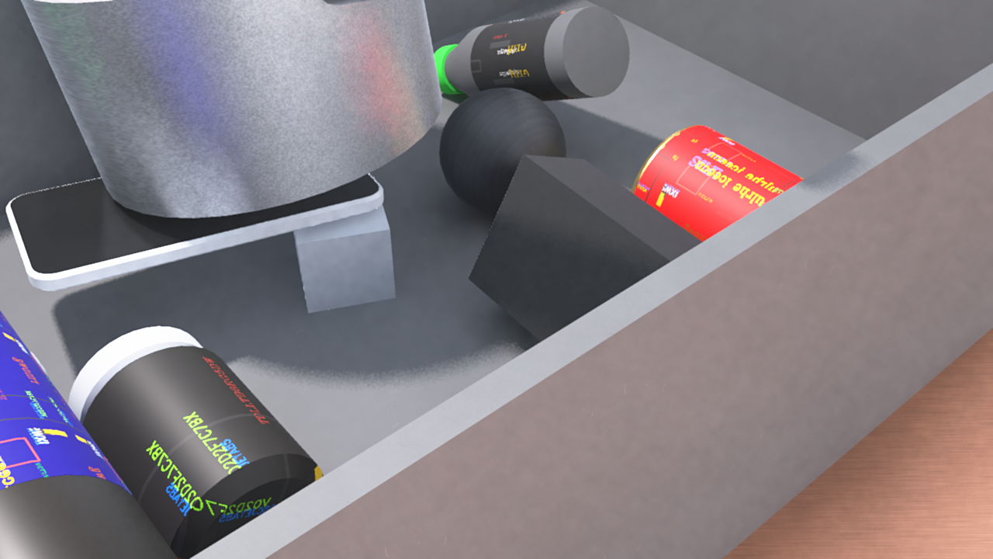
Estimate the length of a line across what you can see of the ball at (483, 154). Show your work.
Actual span ≈ 6.3 cm
Edge pixels: (448, 184), (544, 104)
Span in the image = √((544 − 448)² + (184 − 104)²) = 125 px
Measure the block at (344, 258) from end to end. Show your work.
Actual span ≈ 4.3 cm
Edge pixels: (299, 267), (391, 250)
Span in the image = √((391 − 299)² + (267 − 250)²) = 94 px
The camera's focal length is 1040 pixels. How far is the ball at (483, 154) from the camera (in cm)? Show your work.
Depth = focal length × actual span / span in the image = 1040 × 6.3 / 125 = 52.4 cm
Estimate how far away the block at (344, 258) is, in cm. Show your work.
Depth = focal length × actual span / span in the image = 1040 × 4.3 / 94 = 47.6 cm
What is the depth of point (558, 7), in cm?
74.0
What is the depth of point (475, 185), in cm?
52.2
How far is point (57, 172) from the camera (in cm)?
56.6
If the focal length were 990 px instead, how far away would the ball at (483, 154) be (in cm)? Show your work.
Depth = focal length × actual span / span in the image = 990 × 6.3 / 125 = 49.9 cm
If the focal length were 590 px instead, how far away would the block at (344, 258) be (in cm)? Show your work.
Depth = focal length × actual span / span in the image = 590 × 4.3 / 94 = 27.0 cm
